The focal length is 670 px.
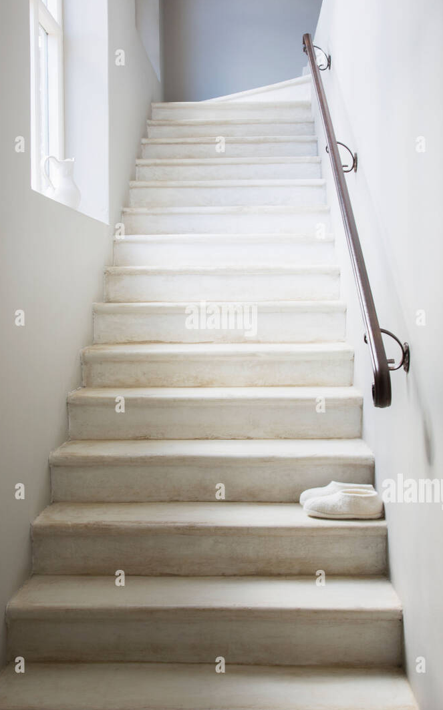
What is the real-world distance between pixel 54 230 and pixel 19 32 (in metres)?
0.65

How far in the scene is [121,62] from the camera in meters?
3.75

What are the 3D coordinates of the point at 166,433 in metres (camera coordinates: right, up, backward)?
(-0.21, -0.30, -2.56)

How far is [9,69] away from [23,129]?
178 mm

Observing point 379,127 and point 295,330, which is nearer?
point 379,127

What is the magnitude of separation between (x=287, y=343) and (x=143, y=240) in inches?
38.6

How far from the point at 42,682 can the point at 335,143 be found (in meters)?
2.01

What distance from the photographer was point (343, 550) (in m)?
2.12

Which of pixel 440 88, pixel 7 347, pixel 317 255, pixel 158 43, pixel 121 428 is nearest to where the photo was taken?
pixel 440 88

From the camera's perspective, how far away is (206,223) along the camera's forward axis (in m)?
3.59

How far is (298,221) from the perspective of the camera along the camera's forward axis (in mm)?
3532

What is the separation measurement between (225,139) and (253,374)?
2.04 metres

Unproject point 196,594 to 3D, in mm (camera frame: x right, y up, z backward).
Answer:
(-75, -709, -2000)

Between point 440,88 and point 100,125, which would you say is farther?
point 100,125

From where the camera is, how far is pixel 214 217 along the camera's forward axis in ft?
11.8

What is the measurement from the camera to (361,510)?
214 cm

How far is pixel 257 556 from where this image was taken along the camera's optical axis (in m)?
2.13

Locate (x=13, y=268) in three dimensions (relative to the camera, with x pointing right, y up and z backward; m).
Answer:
(-0.62, 0.26, -2.01)

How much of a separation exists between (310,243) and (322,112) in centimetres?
76

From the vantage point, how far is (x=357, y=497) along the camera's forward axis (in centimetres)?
214

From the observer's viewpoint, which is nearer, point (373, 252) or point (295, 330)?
point (373, 252)

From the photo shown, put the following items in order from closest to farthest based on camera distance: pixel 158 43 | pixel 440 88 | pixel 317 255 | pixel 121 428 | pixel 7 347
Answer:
pixel 440 88
pixel 7 347
pixel 121 428
pixel 317 255
pixel 158 43

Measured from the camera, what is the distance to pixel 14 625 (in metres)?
1.95
